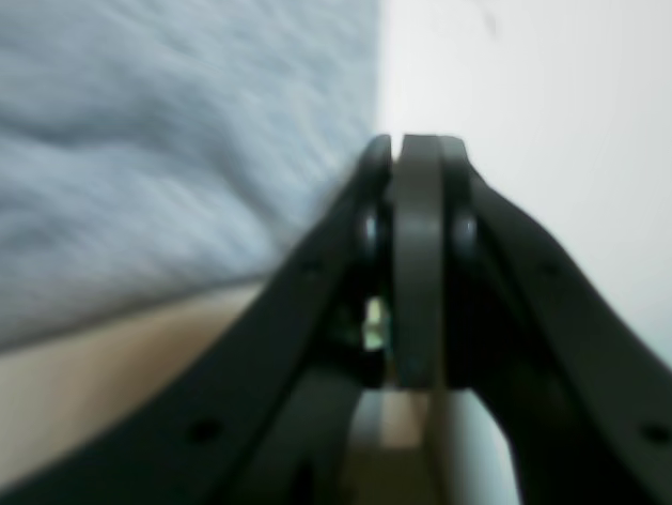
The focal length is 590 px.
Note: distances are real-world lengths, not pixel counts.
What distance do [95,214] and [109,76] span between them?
2.5 cm

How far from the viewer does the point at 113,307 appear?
117mm

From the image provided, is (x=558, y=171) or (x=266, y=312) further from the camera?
(x=558, y=171)

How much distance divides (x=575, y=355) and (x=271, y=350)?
1.37 inches

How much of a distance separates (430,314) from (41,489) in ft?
0.176

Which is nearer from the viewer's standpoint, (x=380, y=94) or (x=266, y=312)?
(x=266, y=312)

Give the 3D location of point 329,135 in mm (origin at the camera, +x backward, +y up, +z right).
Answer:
(-119, 24, -1)

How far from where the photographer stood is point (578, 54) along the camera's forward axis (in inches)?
4.91

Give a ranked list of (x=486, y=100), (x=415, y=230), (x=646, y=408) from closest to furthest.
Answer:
(x=646, y=408) → (x=415, y=230) → (x=486, y=100)

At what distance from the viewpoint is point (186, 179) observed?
117mm

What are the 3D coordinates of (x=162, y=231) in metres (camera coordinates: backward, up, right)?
(-0.118, 0.004, -0.032)

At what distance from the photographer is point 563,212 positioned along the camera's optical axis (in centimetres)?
12.6

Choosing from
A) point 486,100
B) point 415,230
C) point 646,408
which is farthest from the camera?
point 486,100

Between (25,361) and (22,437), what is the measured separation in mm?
14

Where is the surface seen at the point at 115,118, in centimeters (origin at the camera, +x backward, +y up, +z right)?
(-11.5, 2.5, -4.0)

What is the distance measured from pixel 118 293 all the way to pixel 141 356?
0.013 meters

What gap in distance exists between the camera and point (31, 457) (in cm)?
11.8

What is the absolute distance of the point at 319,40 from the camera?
117 mm

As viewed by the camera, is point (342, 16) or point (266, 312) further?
point (342, 16)

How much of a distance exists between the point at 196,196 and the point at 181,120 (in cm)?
1.5

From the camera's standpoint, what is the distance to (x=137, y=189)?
0.383ft

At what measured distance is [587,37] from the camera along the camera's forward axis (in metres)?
0.125

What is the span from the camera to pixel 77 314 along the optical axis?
0.117 m
